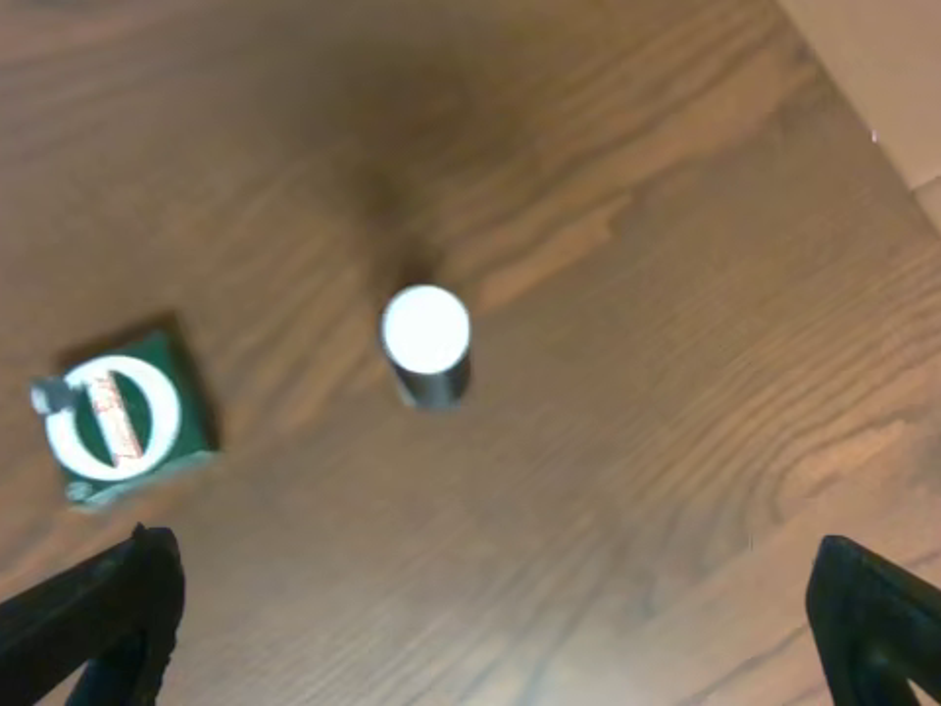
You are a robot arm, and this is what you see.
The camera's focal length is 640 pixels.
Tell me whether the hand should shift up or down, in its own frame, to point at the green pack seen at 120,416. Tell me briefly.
Go down.
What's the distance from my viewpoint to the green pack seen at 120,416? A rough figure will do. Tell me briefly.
I'd estimate 29cm.
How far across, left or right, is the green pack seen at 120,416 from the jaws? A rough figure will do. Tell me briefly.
17cm left, approximately.
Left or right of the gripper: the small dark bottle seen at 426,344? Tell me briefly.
Looks like left.
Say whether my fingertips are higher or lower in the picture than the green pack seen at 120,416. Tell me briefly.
The fingertips are lower in the picture.
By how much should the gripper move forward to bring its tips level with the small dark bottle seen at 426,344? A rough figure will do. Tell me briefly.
Around 14cm to go.
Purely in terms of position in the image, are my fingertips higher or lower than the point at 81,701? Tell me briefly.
The fingertips are higher in the image.
